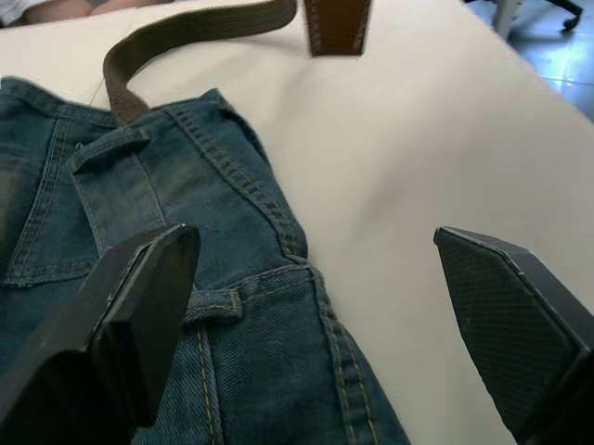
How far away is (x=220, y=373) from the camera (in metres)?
0.132

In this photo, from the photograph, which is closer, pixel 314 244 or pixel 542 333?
pixel 542 333

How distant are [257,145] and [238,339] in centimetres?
14.4

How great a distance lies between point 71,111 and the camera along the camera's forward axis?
0.903ft

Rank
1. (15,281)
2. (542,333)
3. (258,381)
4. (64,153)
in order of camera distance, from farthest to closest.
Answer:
(64,153), (15,281), (258,381), (542,333)

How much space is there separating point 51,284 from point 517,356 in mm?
208

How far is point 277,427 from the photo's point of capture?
0.395 ft

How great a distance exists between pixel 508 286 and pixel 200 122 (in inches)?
8.65

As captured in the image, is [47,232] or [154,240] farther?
[47,232]

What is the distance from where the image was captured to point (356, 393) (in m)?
0.127

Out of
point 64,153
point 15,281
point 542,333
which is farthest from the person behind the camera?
point 64,153

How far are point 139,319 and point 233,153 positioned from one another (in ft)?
0.587

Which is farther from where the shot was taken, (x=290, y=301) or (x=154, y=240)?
(x=290, y=301)

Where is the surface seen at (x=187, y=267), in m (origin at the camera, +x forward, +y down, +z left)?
(0.091, 0.011, 0.027)

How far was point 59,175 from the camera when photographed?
23.7 centimetres

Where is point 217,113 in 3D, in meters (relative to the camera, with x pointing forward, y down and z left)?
(0.255, -0.075, 0.053)

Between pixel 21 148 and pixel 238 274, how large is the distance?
192 millimetres

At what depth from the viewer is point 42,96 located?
269 millimetres

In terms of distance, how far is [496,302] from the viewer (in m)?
0.074

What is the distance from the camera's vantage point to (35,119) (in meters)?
0.261

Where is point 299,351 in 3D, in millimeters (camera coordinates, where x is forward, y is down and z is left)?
(137, 49, -2)

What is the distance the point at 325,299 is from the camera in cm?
15.3

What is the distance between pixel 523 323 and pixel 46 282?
213 millimetres
